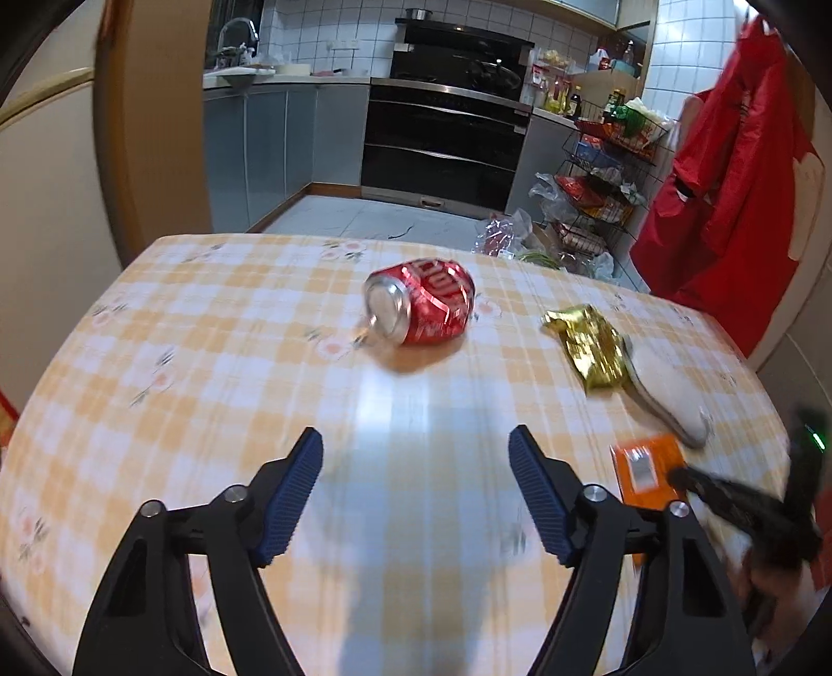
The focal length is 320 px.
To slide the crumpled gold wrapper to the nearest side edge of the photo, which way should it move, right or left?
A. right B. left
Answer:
A. right
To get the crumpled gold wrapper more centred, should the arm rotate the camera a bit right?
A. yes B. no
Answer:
A. yes
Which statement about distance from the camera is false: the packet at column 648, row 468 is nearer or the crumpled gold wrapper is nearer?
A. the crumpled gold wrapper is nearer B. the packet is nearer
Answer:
A. the crumpled gold wrapper is nearer
